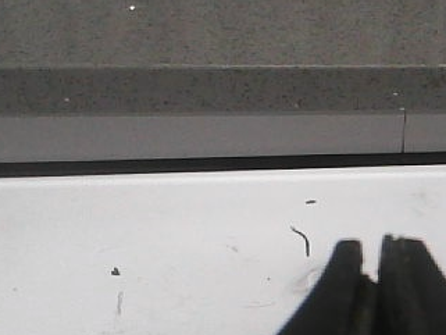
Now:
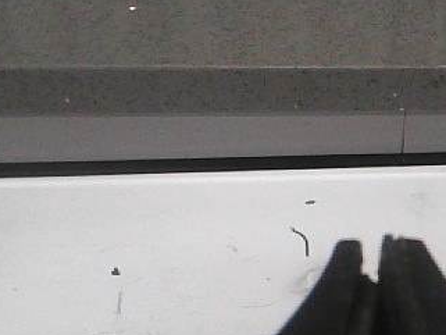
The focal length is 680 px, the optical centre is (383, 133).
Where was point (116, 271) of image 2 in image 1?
[115, 271]
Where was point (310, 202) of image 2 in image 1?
[310, 201]
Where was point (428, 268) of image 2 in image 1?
on the gripper
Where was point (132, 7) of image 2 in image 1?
[132, 6]
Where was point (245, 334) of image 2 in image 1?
[245, 334]
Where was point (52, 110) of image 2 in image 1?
[51, 110]
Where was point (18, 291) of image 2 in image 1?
[18, 291]
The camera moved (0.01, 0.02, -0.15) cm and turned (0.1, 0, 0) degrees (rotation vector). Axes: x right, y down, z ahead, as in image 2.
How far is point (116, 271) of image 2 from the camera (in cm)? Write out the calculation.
Match in image 1: (115, 271)
Lens distortion: small
With the camera's turn undone = (115, 271) rotated by (-0.1, 0, 0) degrees = (115, 272)
Disparity in x = 115 - 116 = -1 px, too small to triangulate
Depth by eye: about 45.3 cm
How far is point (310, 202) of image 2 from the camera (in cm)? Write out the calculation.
Match in image 1: (310, 201)
Lens distortion: small
With the camera's turn undone = (310, 201) rotated by (-0.1, 0, 0) degrees = (310, 202)
Disparity in x = 310 - 310 = 0 px, too small to triangulate
Depth by eye: about 52.8 cm
